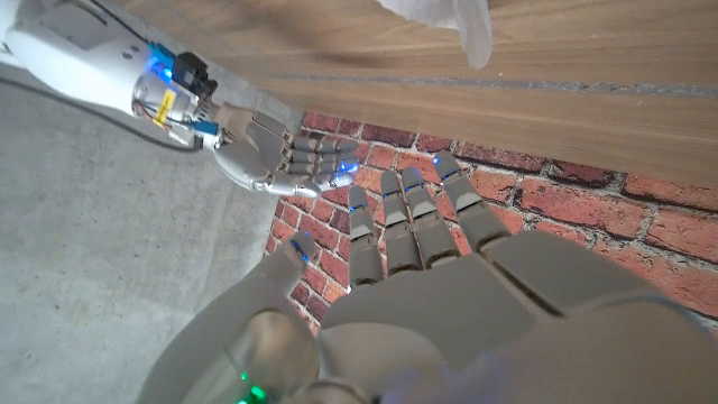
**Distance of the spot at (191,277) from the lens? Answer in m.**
about 0.862 meters

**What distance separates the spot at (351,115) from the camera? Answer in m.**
about 0.748 meters

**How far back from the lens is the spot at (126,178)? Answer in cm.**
about 66.0 centimeters

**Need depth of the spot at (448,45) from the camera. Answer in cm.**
about 28.4 centimeters

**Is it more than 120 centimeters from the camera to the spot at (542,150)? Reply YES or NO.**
NO

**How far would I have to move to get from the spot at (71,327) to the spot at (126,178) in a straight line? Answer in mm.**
about 406 millimeters

